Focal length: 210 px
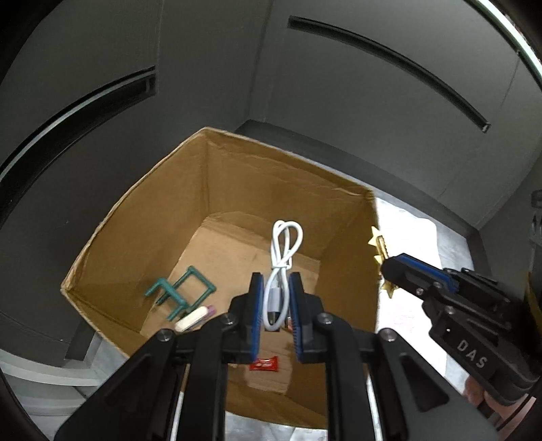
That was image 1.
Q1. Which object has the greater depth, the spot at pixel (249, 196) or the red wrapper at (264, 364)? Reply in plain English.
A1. That would be the spot at pixel (249, 196).

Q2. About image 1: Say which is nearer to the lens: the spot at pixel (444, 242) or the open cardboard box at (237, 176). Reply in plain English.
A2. The open cardboard box at (237, 176), by the look of it.

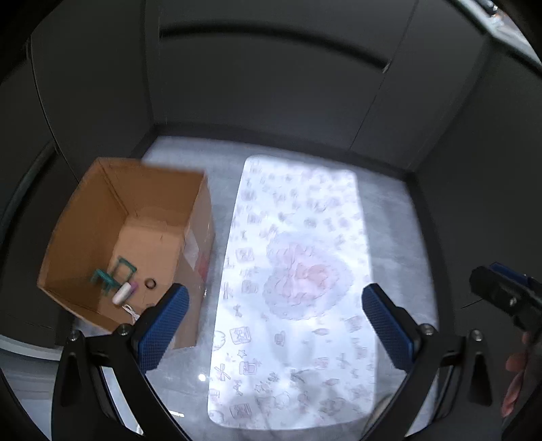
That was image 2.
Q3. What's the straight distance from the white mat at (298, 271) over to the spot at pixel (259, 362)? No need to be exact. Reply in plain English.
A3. Best guess: 24 cm.

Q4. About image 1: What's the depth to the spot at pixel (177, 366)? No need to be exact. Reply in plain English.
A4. It's roughly 6 cm from the lens.

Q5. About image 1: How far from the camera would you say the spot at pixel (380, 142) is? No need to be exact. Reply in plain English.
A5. 51 cm or so.

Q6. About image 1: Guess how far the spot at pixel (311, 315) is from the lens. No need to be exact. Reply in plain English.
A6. 8 cm, roughly.

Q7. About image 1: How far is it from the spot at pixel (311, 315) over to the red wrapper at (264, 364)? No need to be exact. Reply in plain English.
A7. Somewhere around 27 cm.

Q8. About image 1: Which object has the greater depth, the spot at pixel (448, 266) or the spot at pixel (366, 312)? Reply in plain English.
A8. The spot at pixel (448, 266).

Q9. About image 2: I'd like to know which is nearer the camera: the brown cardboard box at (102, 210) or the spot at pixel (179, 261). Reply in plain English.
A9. The spot at pixel (179, 261) is closer.

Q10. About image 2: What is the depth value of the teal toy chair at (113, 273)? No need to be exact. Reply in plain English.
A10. Maybe 39 cm.

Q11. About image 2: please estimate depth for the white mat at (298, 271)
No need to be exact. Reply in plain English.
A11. The camera is 50 cm from the white mat at (298, 271).

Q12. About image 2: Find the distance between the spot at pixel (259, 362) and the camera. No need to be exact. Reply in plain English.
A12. Around 37 cm.

